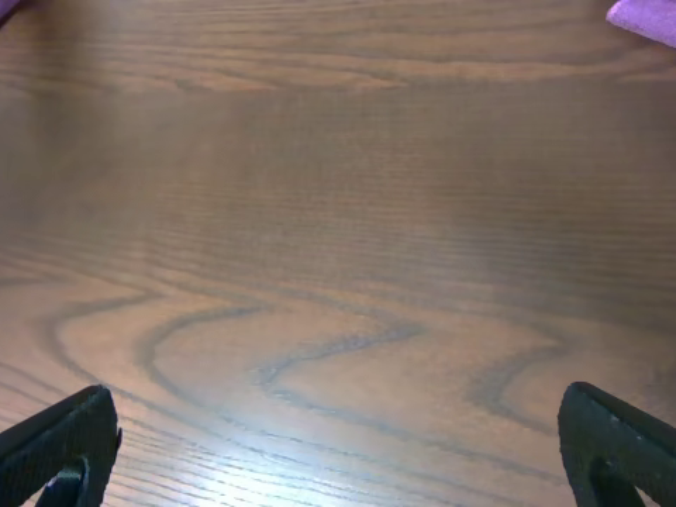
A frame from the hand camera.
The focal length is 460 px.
Prompt: Is the surface at [244, 218] less than 500 mm out from the lens?
Response: yes

Prompt: Where along the depth axis is the surface at [361, 114], counting from the camera? In mm, please. Answer in a sentence.
Response: As far as I can tell, the surface at [361, 114] is 344 mm from the camera.

Prompt: Find which of the surface at [613, 276] and the surface at [88, 79] lies farther from the camera. Answer in a sentence.
Response: Measured from the camera, the farther of the surface at [613, 276] and the surface at [88, 79] is the surface at [88, 79].

